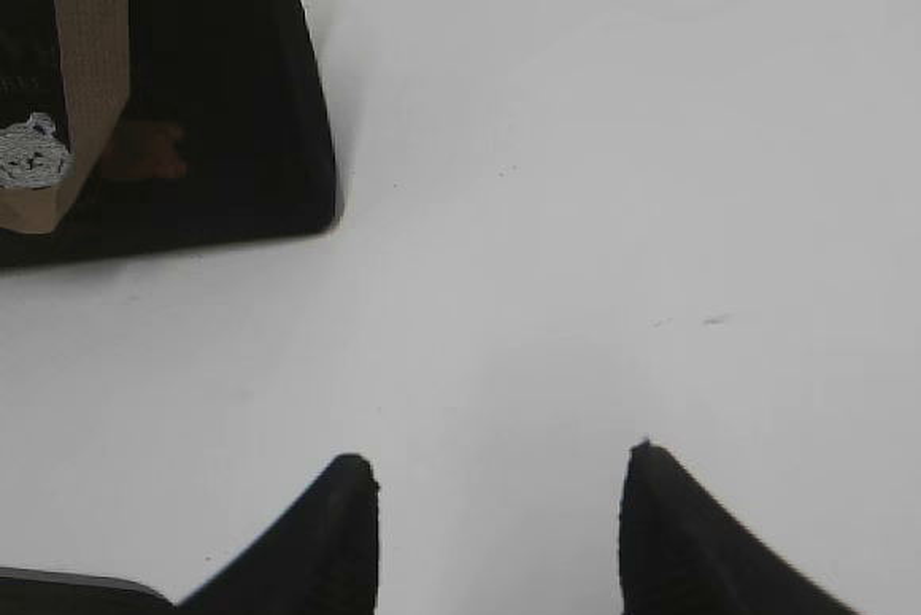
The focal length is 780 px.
### How far forward, along the gripper's axis, is the bag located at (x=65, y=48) from the tips of the jaws in meters? Digits only.
0.232

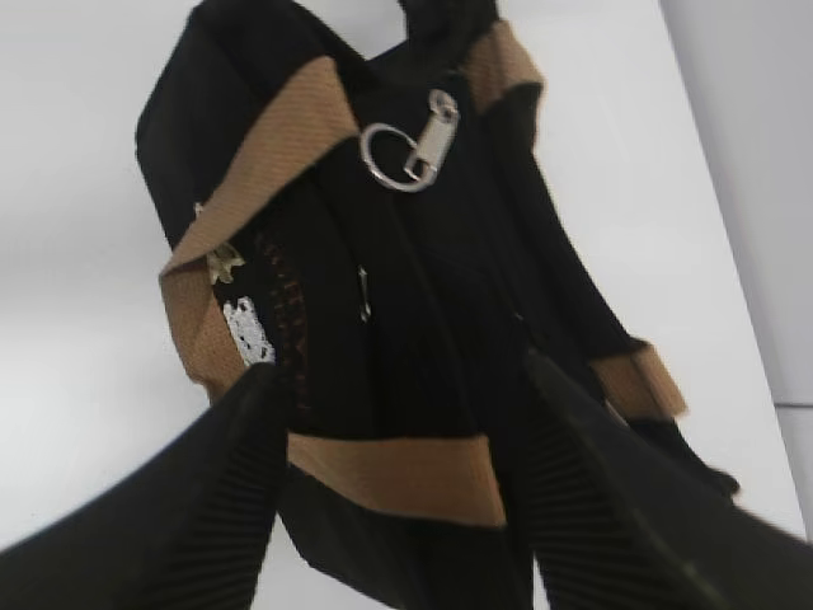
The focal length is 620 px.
### How far forward, along the gripper's axis, is the bag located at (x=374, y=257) from the tips of the jaws in meters? Digits only.
0.093

